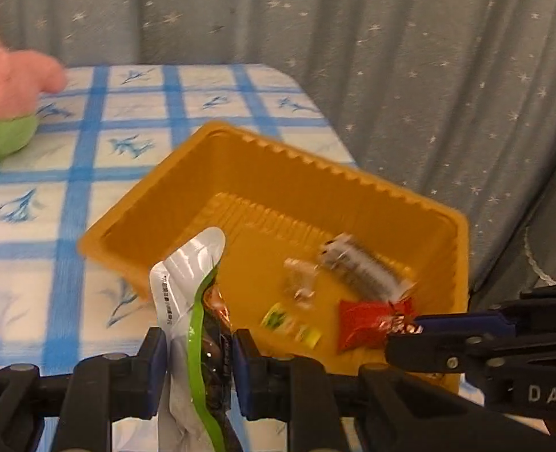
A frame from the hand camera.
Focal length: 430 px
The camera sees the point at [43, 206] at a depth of 377 millimetres.
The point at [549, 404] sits 116 millimetres from the camera.
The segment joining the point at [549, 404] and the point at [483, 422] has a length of 79 millimetres.
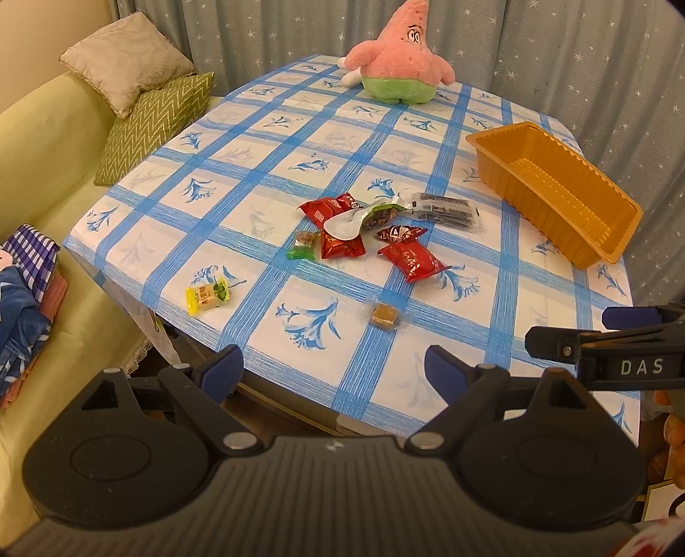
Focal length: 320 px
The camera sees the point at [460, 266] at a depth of 337 millimetres.
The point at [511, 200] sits 401 millimetres from the camera.
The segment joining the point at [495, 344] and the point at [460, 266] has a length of 98 millimetres.
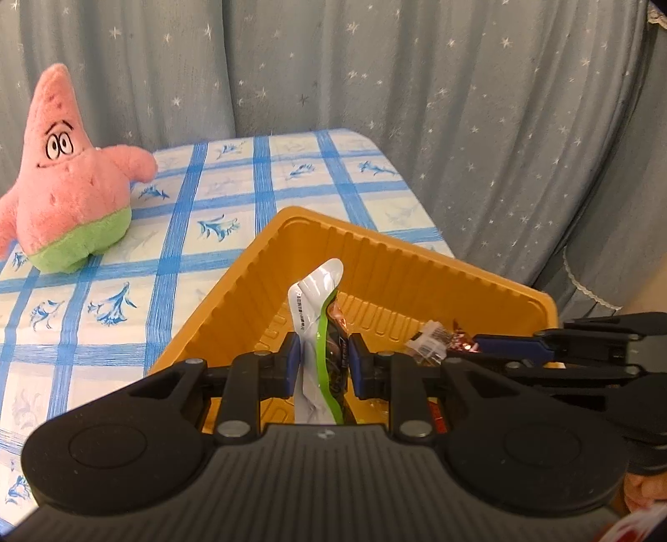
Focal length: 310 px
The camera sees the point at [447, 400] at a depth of 80 millimetres.
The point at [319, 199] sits 412 millimetres from the camera.
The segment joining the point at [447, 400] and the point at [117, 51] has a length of 745 millimetres.
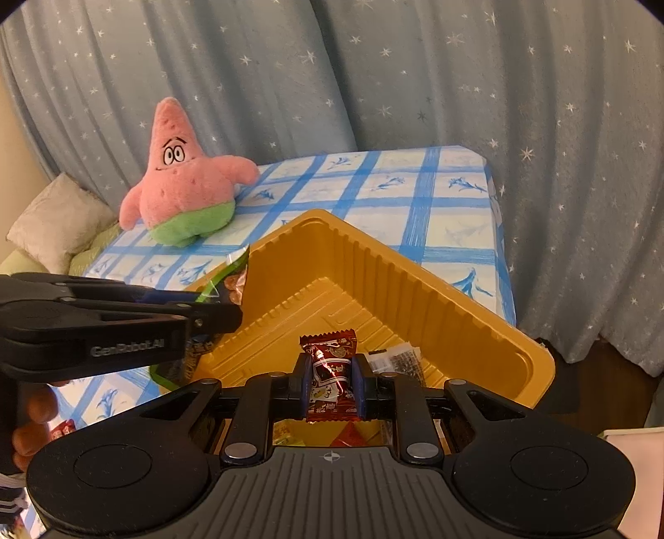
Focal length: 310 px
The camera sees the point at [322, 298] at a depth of 318 millimetres.
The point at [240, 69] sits 613 millimetres from the camera.
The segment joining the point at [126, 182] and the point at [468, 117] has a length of 1202 millimetres.
